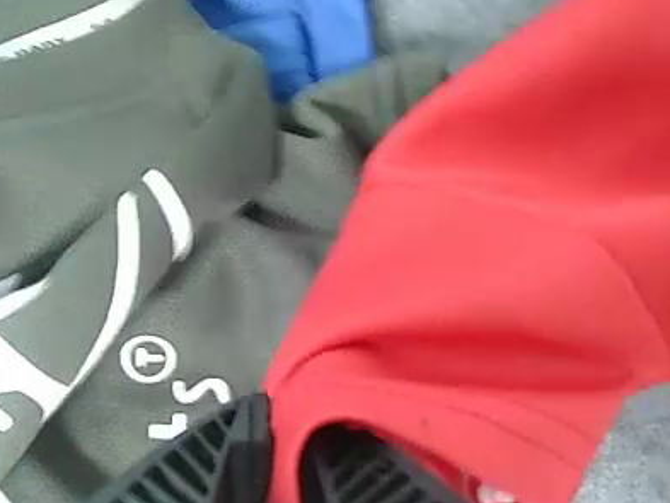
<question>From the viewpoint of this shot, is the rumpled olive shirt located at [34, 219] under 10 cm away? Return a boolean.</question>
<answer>False</answer>
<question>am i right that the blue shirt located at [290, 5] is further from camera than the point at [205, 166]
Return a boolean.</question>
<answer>True</answer>
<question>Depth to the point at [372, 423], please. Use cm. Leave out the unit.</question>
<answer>12.0</answer>
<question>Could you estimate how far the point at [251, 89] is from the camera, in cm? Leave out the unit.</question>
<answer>18.7</answer>
